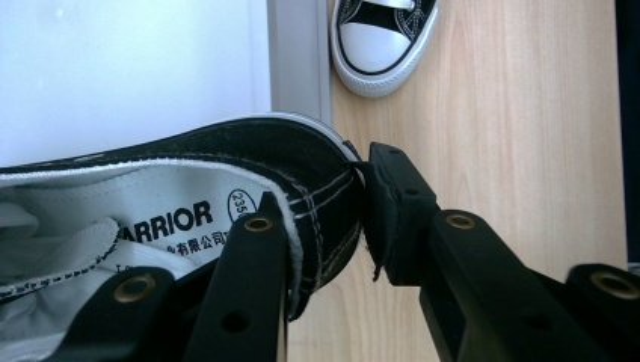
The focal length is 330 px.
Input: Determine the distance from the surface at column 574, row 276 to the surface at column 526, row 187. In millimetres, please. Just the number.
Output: 268
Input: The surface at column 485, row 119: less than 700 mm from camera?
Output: yes
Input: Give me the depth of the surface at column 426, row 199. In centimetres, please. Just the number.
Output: 8.0
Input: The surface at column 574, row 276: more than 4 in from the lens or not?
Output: no
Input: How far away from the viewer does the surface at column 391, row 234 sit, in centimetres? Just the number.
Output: 8.4
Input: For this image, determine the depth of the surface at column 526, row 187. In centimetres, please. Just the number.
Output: 29.3
